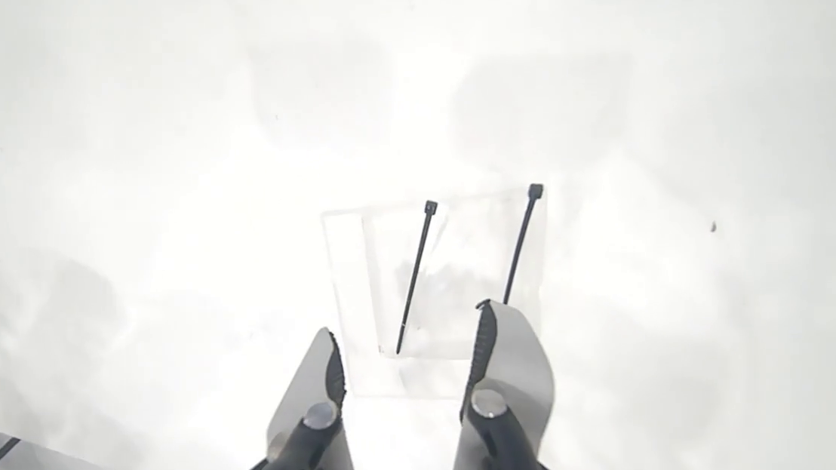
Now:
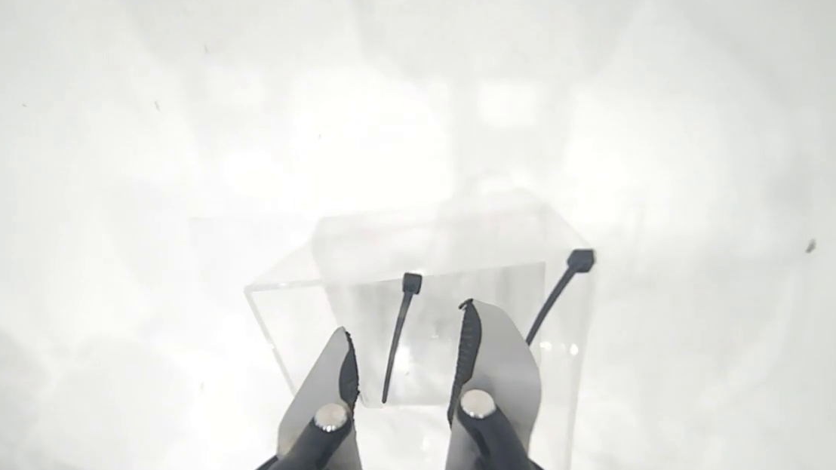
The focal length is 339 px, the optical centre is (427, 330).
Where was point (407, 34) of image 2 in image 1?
[443, 82]
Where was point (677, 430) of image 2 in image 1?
[638, 387]
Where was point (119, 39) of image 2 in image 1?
[272, 77]
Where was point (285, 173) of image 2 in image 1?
[355, 162]
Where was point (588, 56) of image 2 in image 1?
[548, 97]
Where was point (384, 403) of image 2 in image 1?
[397, 353]
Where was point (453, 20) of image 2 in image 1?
[470, 75]
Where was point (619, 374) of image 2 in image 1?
[586, 330]
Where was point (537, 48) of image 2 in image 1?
[518, 92]
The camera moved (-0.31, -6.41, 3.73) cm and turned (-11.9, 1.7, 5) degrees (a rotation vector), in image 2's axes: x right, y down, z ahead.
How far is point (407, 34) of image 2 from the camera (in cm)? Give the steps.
Same point in image 1: (443, 82)
Lens distortion: small
With the camera's turn undone = (443, 82) rotated by (11.9, -1.7, -5) degrees = (405, -48)
Disparity in y = -48 - 34 = -82 px
Pixels from centre = -48 - 330 = -378 px
Depth = (focal length * move down - pixels from centre * move ahead) / disparity = (339 * (-6.41) - (-378) * 3.73) / (-82) = (-2172.99 - (-1409.94)) / (-82) = -763.05 / (-82) = 9.3 cm
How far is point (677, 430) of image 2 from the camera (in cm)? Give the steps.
Same point in image 1: (638, 387)
Lens distortion: small
With the camera's turn undone = (638, 387) rotated by (11.9, -1.7, -5) degrees = (624, 298)
Disparity in y = 298 - 430 = -132 px
Pixels from centre = 298 - 330 = -32 px
Depth = (focal length * move down - pixels from centre * move ahead) / disparity = (339 * (-6.41) - (-32) * 3.73) / (-132) = (-2172.99 - (-119.36)) / (-132) = -2053.63 / (-132) = 15.6 cm
